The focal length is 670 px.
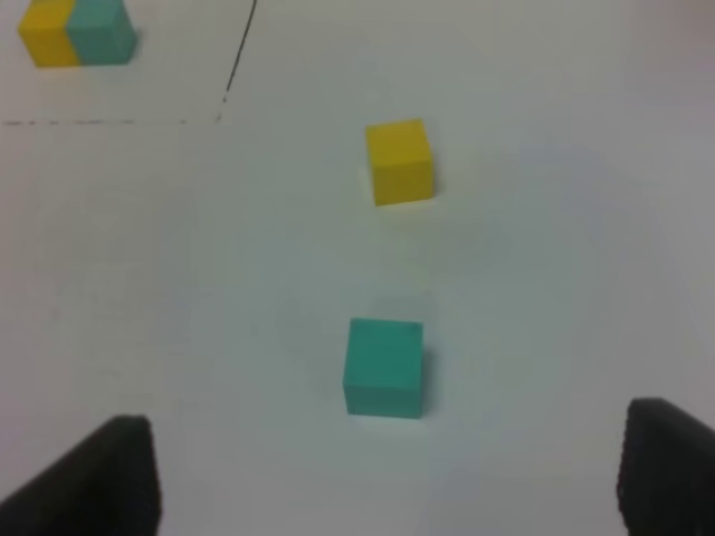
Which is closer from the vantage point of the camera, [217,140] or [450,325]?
[450,325]

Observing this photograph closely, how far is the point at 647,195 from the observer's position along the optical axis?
18.31 inches

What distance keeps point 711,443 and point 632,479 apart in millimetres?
27

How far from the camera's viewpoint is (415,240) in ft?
1.486

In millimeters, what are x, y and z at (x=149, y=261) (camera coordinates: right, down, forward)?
(-138, -7, 454)

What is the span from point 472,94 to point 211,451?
344 mm

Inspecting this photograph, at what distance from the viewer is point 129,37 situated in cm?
59.7

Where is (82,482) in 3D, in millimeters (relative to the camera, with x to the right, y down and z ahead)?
(-39, 30, 96)

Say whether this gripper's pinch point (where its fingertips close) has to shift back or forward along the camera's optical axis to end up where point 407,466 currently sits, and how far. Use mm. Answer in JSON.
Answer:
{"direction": "forward", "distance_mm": 236}

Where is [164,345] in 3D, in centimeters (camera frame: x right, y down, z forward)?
(-11.6, 4.5, 41.2)

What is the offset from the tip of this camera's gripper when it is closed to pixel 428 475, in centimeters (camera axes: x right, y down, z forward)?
(3.4, 7.5, 23.3)

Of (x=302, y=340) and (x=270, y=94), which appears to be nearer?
(x=302, y=340)

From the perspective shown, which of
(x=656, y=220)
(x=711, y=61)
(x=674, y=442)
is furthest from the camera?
(x=711, y=61)

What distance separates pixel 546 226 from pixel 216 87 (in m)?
0.297

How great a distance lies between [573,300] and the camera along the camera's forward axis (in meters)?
0.415

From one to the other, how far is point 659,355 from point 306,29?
41.2 centimetres

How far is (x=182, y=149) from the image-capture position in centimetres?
52.2

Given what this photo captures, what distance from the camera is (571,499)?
34.1 centimetres

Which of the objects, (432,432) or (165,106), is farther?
(165,106)

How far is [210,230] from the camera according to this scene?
46.8 cm

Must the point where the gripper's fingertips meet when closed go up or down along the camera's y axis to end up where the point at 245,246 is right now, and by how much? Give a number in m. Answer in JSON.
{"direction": "up", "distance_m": 0.048}

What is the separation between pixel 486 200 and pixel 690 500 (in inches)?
14.99

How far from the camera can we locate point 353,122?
0.532 meters

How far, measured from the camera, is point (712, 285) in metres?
0.416

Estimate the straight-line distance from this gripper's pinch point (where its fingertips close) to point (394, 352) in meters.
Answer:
0.242

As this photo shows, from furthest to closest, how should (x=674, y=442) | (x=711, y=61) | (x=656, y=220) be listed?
(x=711, y=61) → (x=656, y=220) → (x=674, y=442)

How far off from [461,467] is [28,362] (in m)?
0.263
